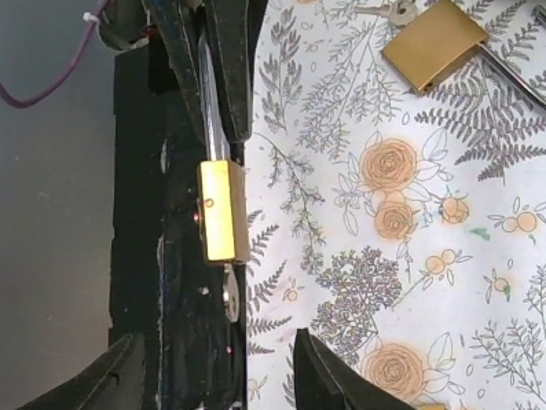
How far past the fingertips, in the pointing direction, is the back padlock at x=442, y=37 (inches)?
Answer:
11.1 inches more.
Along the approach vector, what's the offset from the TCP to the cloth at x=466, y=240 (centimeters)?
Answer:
16.6 centimeters or so.
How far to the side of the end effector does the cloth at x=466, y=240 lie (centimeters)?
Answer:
Something like 16.0 centimeters right.
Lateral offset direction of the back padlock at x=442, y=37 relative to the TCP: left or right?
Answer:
Pretty sure it's right.
